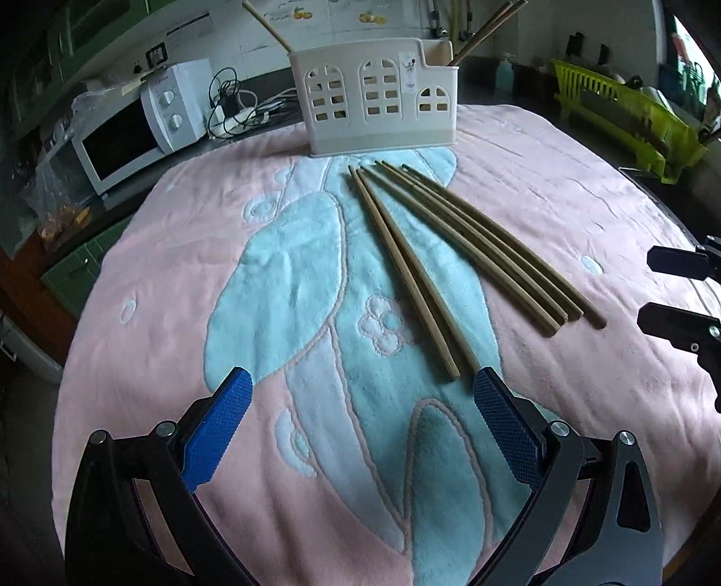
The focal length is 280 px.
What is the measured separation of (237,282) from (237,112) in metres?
0.711

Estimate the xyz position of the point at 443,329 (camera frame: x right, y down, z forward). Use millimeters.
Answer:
(45, 21, 149)

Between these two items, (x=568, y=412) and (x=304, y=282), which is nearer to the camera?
(x=568, y=412)

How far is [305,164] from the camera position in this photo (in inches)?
12.00

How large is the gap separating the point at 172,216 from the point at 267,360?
10.23 inches

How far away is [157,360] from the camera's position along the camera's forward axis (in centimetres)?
15.1

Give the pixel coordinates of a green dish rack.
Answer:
(631, 117)

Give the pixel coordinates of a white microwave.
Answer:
[135, 135]

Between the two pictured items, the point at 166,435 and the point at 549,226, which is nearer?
the point at 166,435

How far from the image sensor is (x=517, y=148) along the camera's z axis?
0.978 feet

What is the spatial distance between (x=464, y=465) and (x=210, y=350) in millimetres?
159

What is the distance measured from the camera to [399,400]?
0.424 feet

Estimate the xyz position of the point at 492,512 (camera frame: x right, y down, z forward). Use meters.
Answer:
(0.059, 0.101, 0.086)

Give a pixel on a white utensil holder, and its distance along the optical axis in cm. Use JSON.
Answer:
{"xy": [376, 108], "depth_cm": 27.0}

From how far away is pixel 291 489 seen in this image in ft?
0.338

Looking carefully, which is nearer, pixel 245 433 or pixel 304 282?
pixel 245 433

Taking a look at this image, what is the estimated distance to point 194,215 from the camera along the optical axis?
0.878 feet

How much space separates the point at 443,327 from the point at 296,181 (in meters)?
0.222

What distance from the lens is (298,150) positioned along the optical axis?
13.48 inches

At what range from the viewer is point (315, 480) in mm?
106
